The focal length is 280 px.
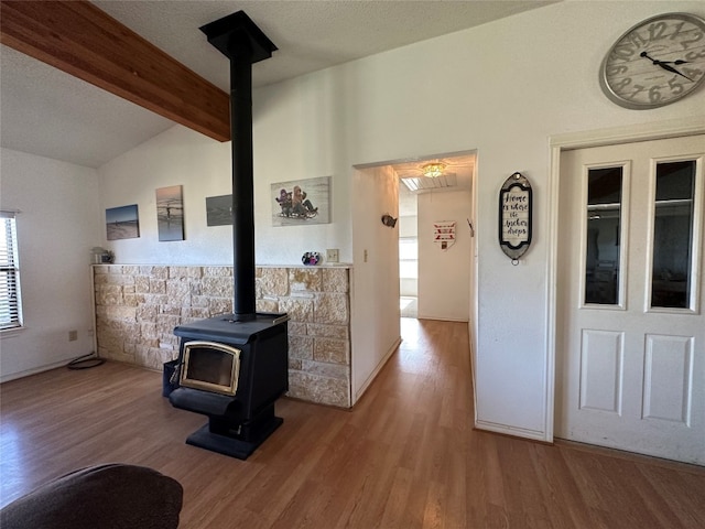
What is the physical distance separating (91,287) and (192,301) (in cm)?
179

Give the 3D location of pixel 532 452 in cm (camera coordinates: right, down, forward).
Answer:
(117, 122, 182)

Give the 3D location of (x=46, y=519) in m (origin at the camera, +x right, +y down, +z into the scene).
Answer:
(-0.63, 0.53, 0.58)

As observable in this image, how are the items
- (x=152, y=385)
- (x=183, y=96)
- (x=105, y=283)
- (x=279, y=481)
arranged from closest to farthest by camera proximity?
1. (x=279, y=481)
2. (x=183, y=96)
3. (x=152, y=385)
4. (x=105, y=283)

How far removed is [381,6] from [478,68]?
2.49ft

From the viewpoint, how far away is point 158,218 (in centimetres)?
317

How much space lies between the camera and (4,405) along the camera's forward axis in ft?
8.10

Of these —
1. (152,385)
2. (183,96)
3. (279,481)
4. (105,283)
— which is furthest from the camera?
(105,283)

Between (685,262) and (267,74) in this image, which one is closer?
(685,262)

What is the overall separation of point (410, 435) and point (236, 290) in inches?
65.3

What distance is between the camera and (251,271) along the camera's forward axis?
2.13 metres

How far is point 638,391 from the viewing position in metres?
1.77

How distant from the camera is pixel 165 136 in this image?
121 inches

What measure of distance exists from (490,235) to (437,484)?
5.16 feet

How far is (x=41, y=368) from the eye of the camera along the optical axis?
3158 millimetres

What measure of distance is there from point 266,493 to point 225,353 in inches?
32.4

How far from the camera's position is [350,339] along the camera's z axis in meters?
2.33

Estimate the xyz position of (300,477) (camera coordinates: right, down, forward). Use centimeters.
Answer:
(-31, 125, 165)

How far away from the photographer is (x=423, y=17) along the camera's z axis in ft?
6.03

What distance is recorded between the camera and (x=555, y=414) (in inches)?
76.7

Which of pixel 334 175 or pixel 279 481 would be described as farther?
pixel 334 175

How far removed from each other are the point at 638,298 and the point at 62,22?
3745mm
